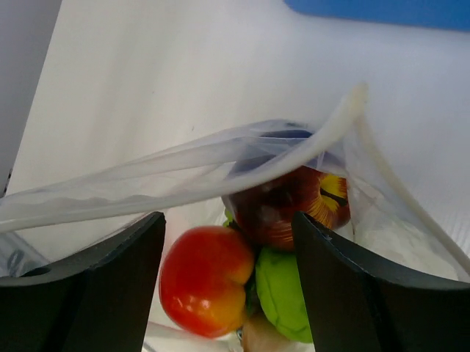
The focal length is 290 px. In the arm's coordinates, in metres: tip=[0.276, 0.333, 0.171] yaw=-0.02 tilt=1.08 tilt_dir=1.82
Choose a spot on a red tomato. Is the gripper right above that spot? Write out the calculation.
Red tomato: at (200, 283)
Spot straight below the gripper: (255, 218)
Offset right in the picture: about -0.027 m
Offset up in the picture: about -0.039 m
Picture right, in the arm's axes = (cos(yaw), sin(yaw)) = (cos(-0.02), sin(-0.02)) = (1.000, -0.020)
Picture up, in the arm's axes = (-sin(yaw), cos(yaw)) = (0.020, 1.000)
Move = offset right * picture right + offset up * picture up = -0.027 * (1.000, -0.020) + (-0.039) * (0.020, 1.000) = (-0.028, -0.038) m
New position = tip + move = (0.276, 0.333) + (-0.028, -0.038) = (0.248, 0.295) m
Length of the move = sqrt((-0.028)^2 + (-0.038)^2) = 0.047 m
Lined up (within 0.02 m)? 0.047 >= 0.02, so no
